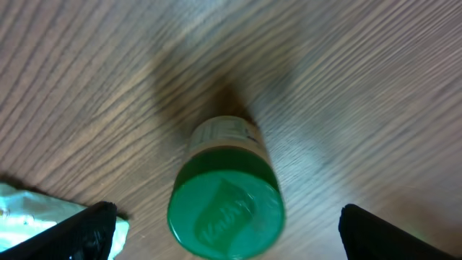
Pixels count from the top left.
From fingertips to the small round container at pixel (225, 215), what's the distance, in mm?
The distance separating the small round container at pixel (225, 215) from the fingertips is 31 mm.
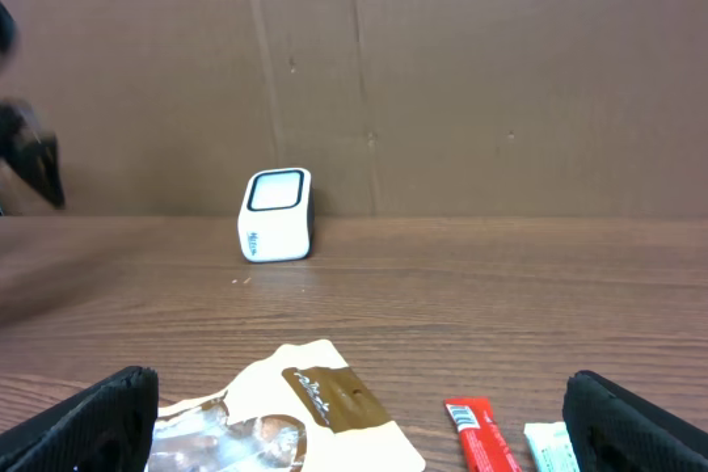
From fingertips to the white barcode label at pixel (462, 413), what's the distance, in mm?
The distance separating the white barcode label at pixel (462, 413) from the fingertips is 238 mm.
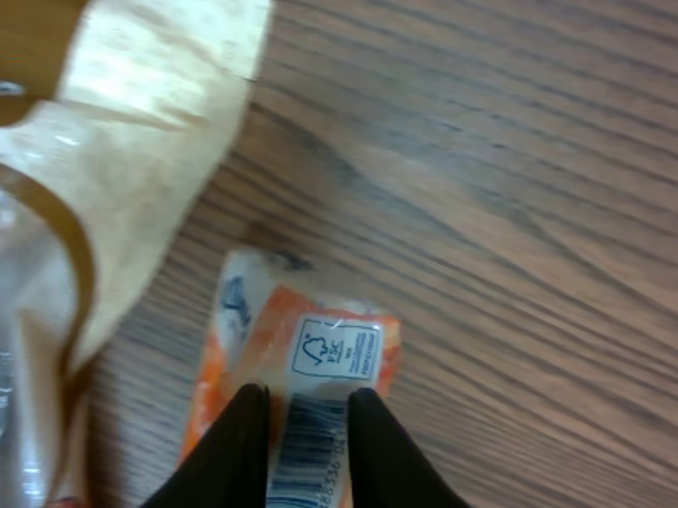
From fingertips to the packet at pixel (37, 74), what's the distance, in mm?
The distance separating the packet at pixel (37, 74) from the fingertips is 101 mm.
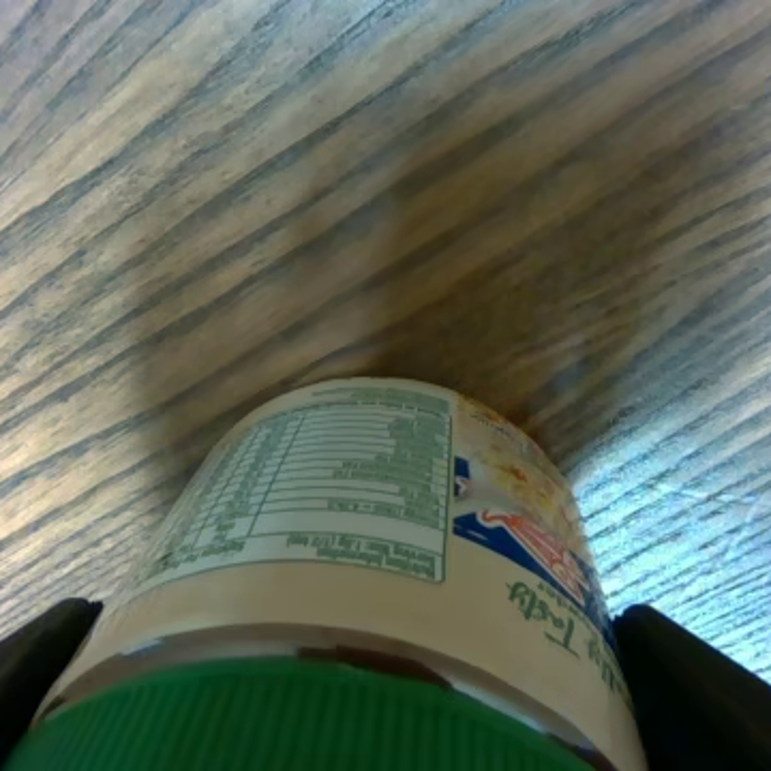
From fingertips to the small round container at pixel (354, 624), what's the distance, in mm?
The distance separating the small round container at pixel (354, 624) from the fingertips is 35 mm.
